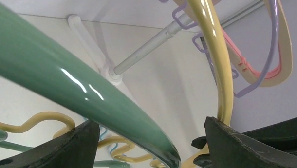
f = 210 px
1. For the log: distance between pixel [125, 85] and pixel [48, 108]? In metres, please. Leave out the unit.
0.228
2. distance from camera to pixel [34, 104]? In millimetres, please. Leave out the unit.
456
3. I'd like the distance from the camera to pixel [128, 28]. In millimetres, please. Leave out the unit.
713
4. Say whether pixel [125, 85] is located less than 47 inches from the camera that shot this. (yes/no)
Yes.
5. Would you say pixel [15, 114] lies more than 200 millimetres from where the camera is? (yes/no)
Yes.
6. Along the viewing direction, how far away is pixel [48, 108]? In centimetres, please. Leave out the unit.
47.0
